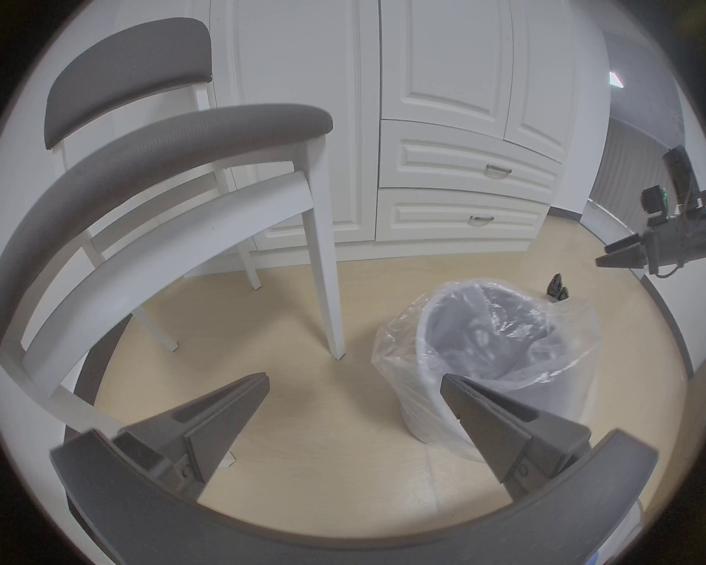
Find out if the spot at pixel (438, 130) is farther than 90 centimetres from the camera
no

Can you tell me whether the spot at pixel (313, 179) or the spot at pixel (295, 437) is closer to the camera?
the spot at pixel (313, 179)

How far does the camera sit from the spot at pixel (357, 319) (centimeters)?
50.6 centimetres

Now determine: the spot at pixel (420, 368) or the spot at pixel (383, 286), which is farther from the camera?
the spot at pixel (383, 286)

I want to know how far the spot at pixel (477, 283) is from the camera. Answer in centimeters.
24.9 centimetres

